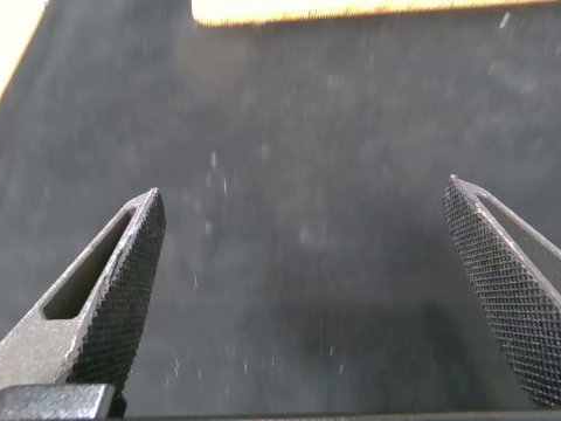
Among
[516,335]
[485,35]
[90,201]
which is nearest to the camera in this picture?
[516,335]

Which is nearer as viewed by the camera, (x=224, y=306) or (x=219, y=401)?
(x=219, y=401)

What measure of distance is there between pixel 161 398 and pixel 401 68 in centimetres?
31.9

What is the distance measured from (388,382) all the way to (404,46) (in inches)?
11.72

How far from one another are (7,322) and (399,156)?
293mm

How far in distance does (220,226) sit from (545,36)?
0.34 metres

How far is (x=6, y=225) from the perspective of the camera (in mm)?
279

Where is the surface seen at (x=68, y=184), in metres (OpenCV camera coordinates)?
(-0.169, -0.021, 0.296)

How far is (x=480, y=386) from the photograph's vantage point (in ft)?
0.65

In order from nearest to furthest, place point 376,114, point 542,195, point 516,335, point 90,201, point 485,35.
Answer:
point 516,335 < point 542,195 < point 90,201 < point 376,114 < point 485,35

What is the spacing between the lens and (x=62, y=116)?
33.6 cm

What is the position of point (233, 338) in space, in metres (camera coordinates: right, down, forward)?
(-0.028, 0.075, 0.220)

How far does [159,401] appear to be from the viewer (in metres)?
0.20

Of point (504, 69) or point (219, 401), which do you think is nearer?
point (219, 401)

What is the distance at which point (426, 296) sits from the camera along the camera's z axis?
0.22m

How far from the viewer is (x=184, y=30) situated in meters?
0.39

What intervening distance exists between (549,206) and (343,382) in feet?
0.59

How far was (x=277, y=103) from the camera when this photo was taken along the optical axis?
32.7 cm

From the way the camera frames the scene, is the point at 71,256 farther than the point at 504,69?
No

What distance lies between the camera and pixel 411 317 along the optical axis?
0.22 meters

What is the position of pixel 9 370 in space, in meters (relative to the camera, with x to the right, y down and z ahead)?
(-0.047, 0.028, 0.064)

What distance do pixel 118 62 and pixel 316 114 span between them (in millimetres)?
208

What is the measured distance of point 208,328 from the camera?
226mm
